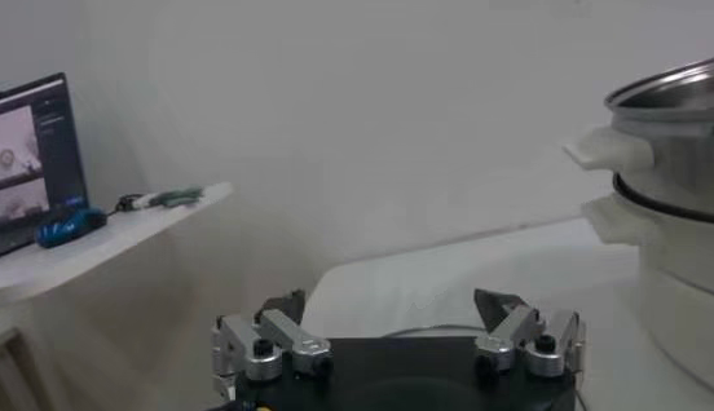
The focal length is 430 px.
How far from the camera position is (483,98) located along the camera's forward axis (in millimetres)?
657

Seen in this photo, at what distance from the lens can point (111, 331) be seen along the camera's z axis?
3.146 ft

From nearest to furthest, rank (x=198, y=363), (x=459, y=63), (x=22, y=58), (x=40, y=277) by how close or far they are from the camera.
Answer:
(x=40, y=277) → (x=459, y=63) → (x=22, y=58) → (x=198, y=363)

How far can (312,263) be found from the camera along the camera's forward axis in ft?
2.654

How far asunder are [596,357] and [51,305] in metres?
1.084

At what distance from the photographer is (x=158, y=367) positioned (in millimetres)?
965

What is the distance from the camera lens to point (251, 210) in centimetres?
79.8

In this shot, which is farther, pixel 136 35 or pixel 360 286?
pixel 136 35

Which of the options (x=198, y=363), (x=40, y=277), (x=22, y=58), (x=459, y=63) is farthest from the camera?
(x=198, y=363)

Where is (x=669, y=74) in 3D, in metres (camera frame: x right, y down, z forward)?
(0.309, -0.130, 0.405)

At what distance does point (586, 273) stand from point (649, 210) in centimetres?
25.4

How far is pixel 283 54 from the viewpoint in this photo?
2.291 feet

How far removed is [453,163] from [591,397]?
1.387 feet

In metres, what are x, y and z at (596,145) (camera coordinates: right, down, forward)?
(0.184, -0.046, 0.319)

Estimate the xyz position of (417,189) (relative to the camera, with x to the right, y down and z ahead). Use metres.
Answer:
(0.103, -0.028, 0.725)

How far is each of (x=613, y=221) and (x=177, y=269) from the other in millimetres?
795

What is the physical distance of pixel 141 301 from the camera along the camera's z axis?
917 mm

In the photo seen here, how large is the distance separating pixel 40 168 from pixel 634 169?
844 mm

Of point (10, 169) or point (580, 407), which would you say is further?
point (10, 169)

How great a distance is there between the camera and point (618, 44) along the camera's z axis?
595 millimetres

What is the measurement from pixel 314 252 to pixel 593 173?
19.41 inches

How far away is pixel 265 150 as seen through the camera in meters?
0.757
